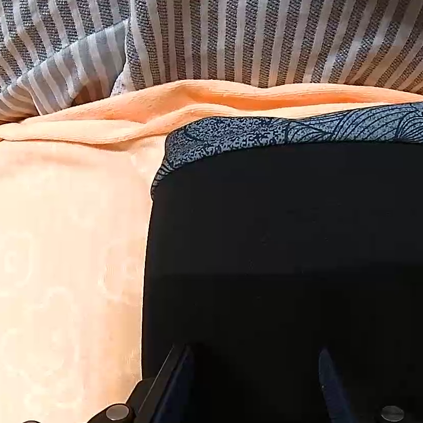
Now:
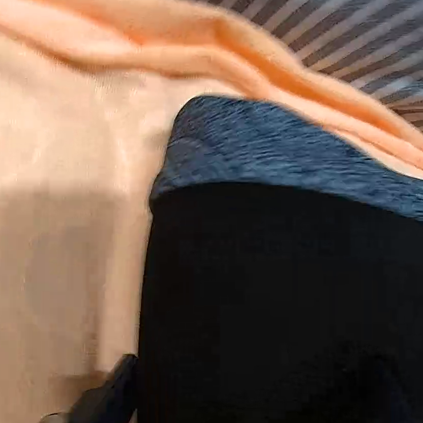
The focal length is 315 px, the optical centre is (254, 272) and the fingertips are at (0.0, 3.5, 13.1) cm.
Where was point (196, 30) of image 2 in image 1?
[173, 100]
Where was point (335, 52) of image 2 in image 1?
[270, 67]
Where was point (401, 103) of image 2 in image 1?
[347, 74]
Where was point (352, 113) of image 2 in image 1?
[313, 102]
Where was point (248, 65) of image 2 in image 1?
[218, 104]
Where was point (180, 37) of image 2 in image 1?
[166, 108]
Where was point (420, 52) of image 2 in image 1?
[317, 29]
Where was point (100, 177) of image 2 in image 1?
[143, 207]
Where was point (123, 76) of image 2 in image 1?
[141, 144]
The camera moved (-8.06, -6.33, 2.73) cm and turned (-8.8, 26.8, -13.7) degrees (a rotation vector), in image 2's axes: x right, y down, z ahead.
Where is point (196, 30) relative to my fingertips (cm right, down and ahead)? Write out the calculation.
Match in image 1: (173, 100)
Lens distortion: large, but it has little effect on this depth
Without the rotation = (173, 100) rotated by (8.8, -26.8, 13.7) degrees = (30, -70)
Disparity in x = 30 - 196 = -166 px
Pixels from centre = 30 - 254 = -224 px
Depth = (focal length × move right - pixels from centre × move ahead) / disparity = (315 × (-8.06) - (-224) × 2.73) / (-166) = (-2538.9 - (-611.52)) / (-166) = -1927.38 / (-166) = 11.6 cm
Right of the camera ≈ -2.8 cm
Down from the camera ≈ -11.6 cm
From the fingertips = (right, down, depth) - fingertips = (-2.8, -11.6, 11.6) - (0.0, 3.5, 13.1) = (-2.8, -15.1, -1.5) cm
Between the fingers? no
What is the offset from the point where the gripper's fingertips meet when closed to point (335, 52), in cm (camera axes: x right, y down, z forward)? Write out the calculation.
Match in image 1: (270, 67)
Lens distortion: large, but it has little effect on this depth
Without the rotation = (270, 67) rotated by (8.8, -26.8, 13.7) degrees = (175, -32)
Disparity in x = 175 - 335 = -160 px
Pixels from centre = 175 - 254 = -79 px
Depth = (focal length × move right - pixels from centre × move ahead) / disparity = (315 × (-8.06) - (-79) × 2.73) / (-160) = (-2538.9 - (-215.67)) / (-160) = -2323.23 / (-160) = 14.5 cm
Right of the camera ≈ 4.7 cm
Down from the camera ≈ -12.8 cm
From the fingertips = (right, down, depth) - fingertips = (4.7, -12.8, 14.5) - (0.0, 3.5, 13.1) = (4.7, -16.3, 1.4) cm
Between the fingers? no
